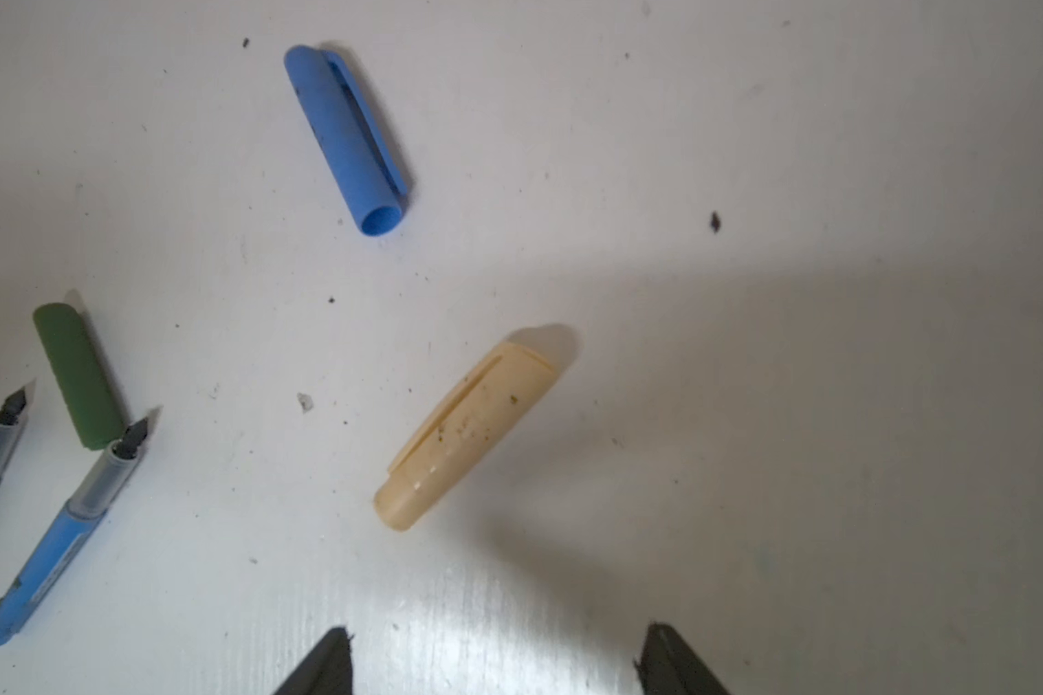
Q: Moving the tan pen cap at pixel x=512, y=377 only sideways to close the gap with the blue cap at pixel x=342, y=122, does it go left or right?
A: left
Q: After mirroring the image top-to-bottom, which would appear higher, the blue cap at pixel x=342, y=122 or the tan pen cap at pixel x=512, y=377?
A: the tan pen cap
Q: If the blue cap at pixel x=342, y=122 and the tan pen cap at pixel x=512, y=377 exchange spots in this image, where does the tan pen cap at pixel x=512, y=377 sit relative to the blue cap at pixel x=342, y=122, right or left?
A: left
